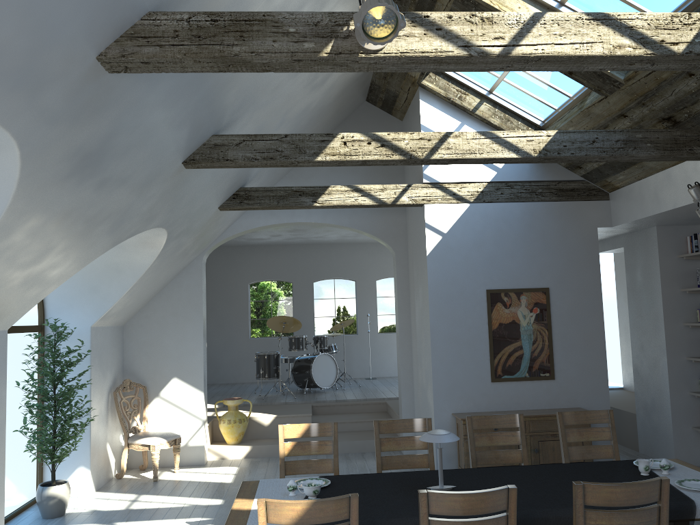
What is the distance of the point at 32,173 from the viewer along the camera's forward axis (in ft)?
10.8

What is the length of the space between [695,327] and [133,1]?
6.77 m

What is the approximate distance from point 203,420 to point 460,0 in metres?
5.77

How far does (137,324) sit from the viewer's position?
7.87m

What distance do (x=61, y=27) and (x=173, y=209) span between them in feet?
10.4

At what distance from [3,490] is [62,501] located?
49.2 inches

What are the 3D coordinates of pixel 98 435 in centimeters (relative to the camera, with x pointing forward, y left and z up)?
(681, 283, -194)

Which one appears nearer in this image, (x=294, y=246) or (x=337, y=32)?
(x=337, y=32)

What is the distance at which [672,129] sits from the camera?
5178mm

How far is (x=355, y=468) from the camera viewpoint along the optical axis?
732 cm

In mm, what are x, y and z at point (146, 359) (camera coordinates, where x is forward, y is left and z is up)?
(7843, 2631, -1251)

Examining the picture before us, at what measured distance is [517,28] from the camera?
3.06 metres

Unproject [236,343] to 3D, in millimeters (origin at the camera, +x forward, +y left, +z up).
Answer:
(13003, 2441, -1738)

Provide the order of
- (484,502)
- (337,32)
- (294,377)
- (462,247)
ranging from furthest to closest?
(294,377), (462,247), (337,32), (484,502)

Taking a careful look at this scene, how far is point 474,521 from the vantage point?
2.81m

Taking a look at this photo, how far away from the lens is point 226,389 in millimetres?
11781

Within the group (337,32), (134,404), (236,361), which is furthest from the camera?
(236,361)

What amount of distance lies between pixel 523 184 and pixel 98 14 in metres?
5.43

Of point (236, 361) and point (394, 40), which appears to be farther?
point (236, 361)

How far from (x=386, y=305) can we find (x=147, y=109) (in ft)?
33.1

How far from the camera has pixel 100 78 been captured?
3063 millimetres

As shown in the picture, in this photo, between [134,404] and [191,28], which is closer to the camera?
[191,28]

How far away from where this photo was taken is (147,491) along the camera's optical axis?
6.64 m
